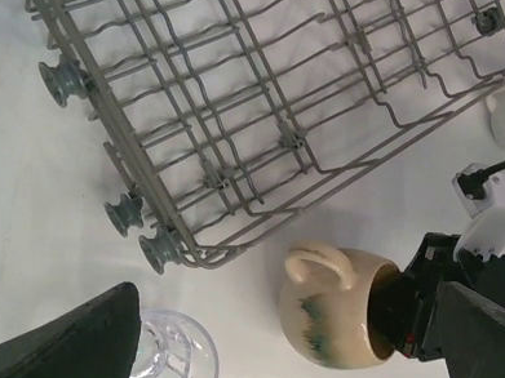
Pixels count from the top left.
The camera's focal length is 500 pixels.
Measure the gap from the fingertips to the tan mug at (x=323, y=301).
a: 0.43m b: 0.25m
b
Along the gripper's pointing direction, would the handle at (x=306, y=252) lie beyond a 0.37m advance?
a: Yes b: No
b
